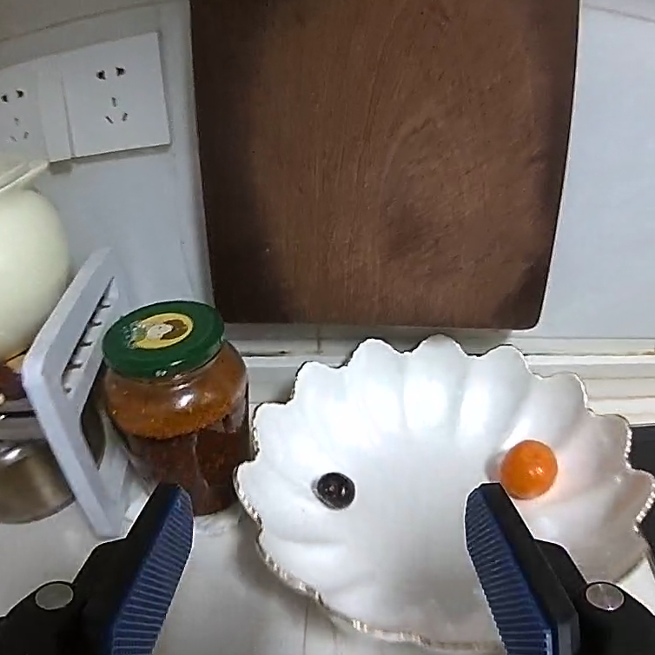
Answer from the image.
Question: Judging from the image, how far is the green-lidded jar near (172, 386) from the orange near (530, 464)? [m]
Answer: Just about 0.260 m.

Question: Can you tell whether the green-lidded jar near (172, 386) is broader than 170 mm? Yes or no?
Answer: No

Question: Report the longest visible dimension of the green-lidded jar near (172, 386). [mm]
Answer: Roughly 157 mm at its longest.

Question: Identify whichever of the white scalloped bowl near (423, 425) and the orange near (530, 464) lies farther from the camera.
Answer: Farther: the white scalloped bowl

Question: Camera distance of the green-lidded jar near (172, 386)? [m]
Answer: Close to 0.325 m.

